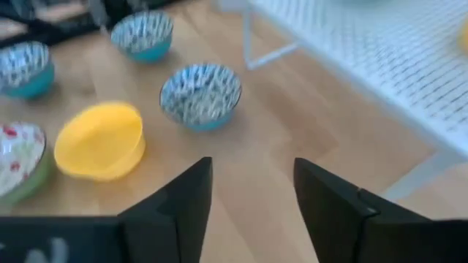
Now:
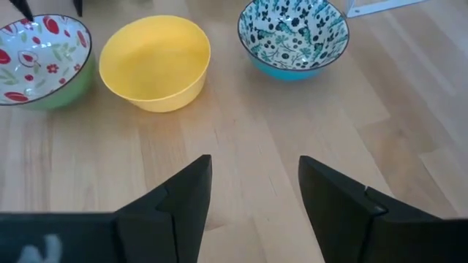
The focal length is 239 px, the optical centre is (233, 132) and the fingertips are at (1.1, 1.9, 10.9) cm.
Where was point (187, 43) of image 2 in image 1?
[123, 119]
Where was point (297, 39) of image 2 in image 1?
[212, 95]
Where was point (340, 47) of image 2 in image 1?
[237, 97]
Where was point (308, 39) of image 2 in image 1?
[220, 93]
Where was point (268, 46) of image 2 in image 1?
[191, 106]
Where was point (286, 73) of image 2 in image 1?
[208, 123]
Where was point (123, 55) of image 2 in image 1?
[74, 141]
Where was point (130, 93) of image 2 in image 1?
[85, 169]
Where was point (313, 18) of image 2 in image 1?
[218, 78]
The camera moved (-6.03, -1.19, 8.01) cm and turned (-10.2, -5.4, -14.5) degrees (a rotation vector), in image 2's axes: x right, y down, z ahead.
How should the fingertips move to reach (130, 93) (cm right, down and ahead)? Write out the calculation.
In image 1: (85, 169)
Lens distortion: small, but the point shifts too little to triangulate reliably
Depth ≈ 29.2 cm
Right of the camera = (x - centre x) * depth / focal length = (130 - 233) * 29.2 / 239 = -12.6 cm
Down from the camera = (y - centre y) * depth / focal length = (93 - 132) * 29.2 / 239 = -4.8 cm
From the fingertips = (right, down, depth) - fingertips = (-12.6, -4.8, 29.2) - (1.1, 1.9, 10.9) = (-13.7, -6.7, 18.3) cm
Between the fingers? no
